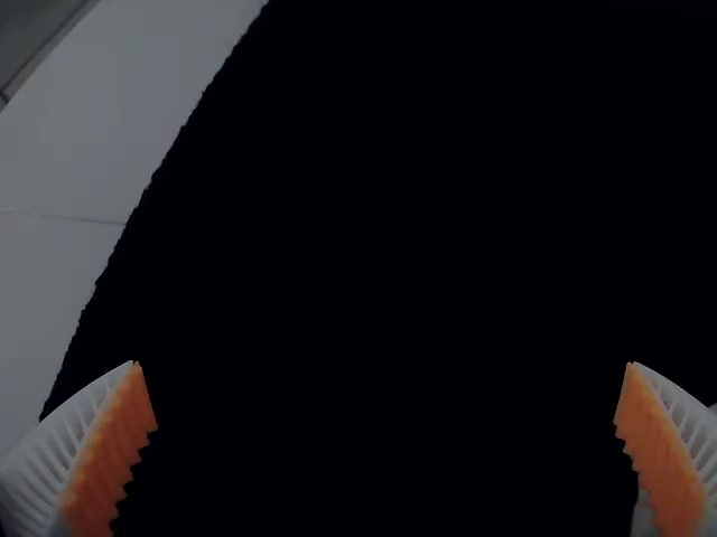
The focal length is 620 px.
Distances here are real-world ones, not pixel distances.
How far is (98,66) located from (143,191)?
0.588 ft

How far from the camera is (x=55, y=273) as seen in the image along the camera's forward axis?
30.2 centimetres

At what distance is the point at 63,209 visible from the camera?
330mm

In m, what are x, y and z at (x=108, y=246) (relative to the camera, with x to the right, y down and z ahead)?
(-0.159, -0.018, 0.313)

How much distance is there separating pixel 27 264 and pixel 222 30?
254 mm

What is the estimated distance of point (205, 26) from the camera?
0.455 meters

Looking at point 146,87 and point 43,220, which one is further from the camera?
point 146,87

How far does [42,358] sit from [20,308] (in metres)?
0.040

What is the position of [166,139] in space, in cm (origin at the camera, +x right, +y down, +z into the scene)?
(-14.5, -9.0, 36.5)

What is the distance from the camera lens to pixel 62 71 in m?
0.427

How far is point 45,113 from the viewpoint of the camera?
391 mm

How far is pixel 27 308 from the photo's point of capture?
0.288 metres

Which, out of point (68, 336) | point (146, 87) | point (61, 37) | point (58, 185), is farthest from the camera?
point (61, 37)

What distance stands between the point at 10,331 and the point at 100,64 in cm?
25.8

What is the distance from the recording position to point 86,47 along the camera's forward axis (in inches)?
17.65

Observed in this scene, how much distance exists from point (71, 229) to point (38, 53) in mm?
2125

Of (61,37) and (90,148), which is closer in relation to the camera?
(90,148)

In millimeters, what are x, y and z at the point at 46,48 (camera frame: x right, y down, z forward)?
(-1351, -907, 1881)

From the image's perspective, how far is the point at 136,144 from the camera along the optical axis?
0.363 meters

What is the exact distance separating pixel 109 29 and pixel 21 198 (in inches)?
8.64

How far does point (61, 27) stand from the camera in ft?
6.512

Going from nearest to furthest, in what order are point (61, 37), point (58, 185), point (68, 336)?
point (68, 336) → point (58, 185) → point (61, 37)
